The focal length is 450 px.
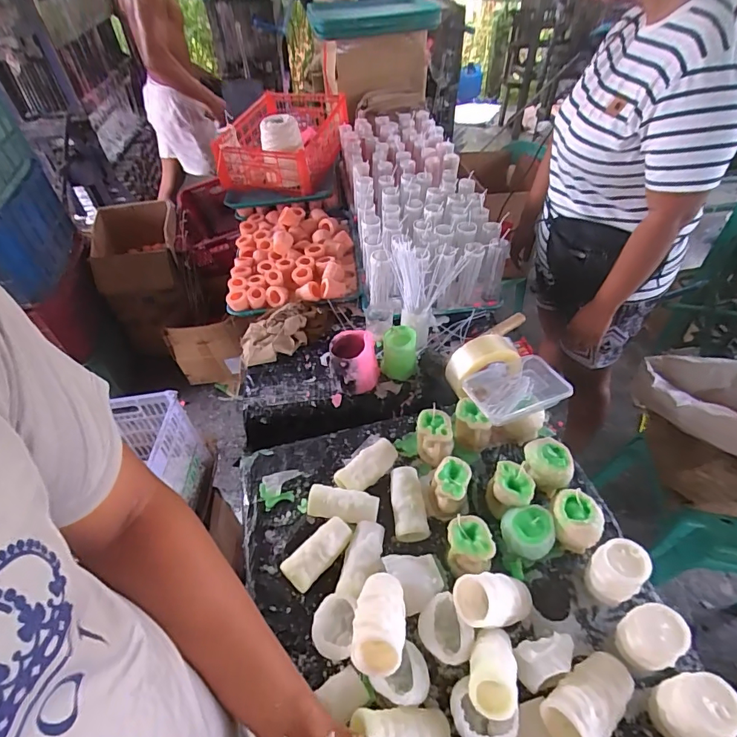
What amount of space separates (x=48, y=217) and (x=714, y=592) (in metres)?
2.309

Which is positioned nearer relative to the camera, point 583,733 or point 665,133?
point 583,733

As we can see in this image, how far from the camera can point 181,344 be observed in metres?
1.634

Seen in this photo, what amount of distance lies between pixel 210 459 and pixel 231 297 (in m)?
0.413

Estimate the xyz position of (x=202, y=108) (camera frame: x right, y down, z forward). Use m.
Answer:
(-0.646, -1.008, 1.710)

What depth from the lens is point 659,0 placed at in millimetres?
855

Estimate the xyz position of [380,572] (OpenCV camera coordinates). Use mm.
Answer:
(16, 290, 646)

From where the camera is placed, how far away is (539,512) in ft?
2.230

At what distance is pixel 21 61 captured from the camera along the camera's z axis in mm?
1749

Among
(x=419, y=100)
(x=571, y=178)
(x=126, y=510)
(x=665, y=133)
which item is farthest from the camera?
(x=419, y=100)

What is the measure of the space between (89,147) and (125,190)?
0.226 m

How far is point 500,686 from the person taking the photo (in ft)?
1.695

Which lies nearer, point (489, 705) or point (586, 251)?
point (489, 705)

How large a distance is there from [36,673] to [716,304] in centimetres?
194.6

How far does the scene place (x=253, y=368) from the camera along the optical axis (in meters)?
0.974

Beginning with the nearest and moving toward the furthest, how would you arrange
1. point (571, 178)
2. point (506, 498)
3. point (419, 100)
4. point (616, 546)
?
point (616, 546)
point (506, 498)
point (571, 178)
point (419, 100)

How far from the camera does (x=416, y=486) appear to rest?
2.444 feet

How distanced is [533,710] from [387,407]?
51.8 centimetres

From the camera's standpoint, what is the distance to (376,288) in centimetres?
102.1

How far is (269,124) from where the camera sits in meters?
1.247

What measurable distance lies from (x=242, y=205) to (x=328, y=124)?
497mm

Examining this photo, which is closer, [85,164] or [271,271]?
[271,271]

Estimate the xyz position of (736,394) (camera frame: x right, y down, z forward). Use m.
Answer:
(0.831, 0.058, 1.044)
